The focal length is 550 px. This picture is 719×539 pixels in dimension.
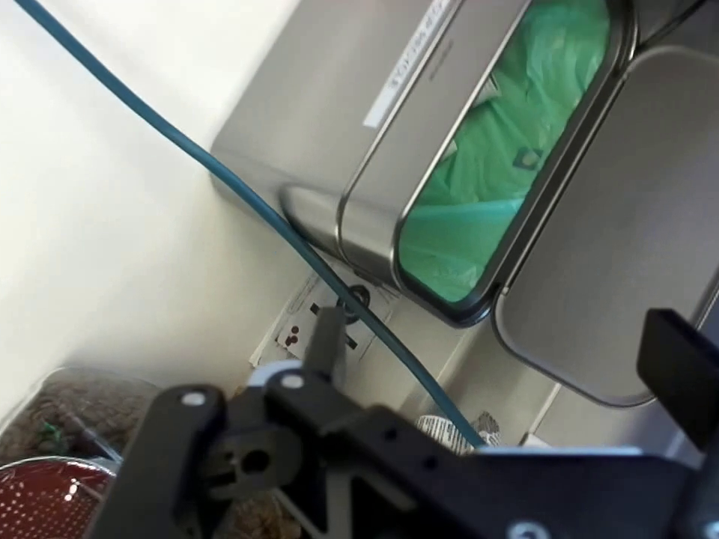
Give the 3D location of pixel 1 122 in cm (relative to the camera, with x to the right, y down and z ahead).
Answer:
(-21.0, -8.7, 33.6)

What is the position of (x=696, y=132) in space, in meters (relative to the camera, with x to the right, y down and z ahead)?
(0.214, -0.087, 0.339)

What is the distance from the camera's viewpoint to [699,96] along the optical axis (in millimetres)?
343

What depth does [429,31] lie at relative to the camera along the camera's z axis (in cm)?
31.4

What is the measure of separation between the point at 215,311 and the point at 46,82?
0.679ft

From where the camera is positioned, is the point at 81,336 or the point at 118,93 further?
the point at 81,336

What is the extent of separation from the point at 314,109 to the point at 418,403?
0.999ft

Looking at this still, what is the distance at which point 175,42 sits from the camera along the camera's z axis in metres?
0.381

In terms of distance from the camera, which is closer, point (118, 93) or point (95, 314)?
point (118, 93)

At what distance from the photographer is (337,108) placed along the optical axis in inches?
13.41

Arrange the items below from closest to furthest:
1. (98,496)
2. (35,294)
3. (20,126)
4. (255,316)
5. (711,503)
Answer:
(711,503) < (98,496) < (20,126) < (35,294) < (255,316)

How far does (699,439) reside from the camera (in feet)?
0.415

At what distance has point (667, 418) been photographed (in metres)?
0.431

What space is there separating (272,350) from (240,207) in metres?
0.143

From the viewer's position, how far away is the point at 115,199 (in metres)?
0.391

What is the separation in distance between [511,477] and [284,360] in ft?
1.423

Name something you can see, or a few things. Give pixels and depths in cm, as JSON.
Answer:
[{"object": "bin", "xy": [324, 97], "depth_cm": 35.4}]

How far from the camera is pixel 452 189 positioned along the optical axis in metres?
0.400
